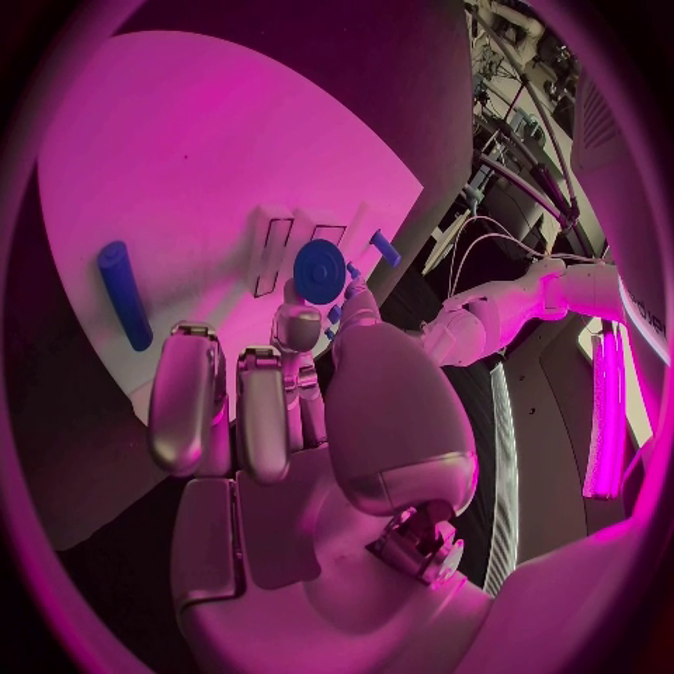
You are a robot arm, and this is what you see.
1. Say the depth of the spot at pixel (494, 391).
In this image, the depth of the spot at pixel (494, 391) is roughly 232.8 cm.
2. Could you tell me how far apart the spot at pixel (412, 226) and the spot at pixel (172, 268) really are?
The spot at pixel (412, 226) and the spot at pixel (172, 268) sit about 41.7 cm from each other.
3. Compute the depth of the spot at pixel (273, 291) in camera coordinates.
Relative to the camera, the spot at pixel (273, 291) sits at a depth of 14.5 cm.
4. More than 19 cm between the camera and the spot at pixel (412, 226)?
Yes.
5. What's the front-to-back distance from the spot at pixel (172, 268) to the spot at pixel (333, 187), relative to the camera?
With the spot at pixel (172, 268) set to zero depth, the spot at pixel (333, 187) sits at 5.2 cm.
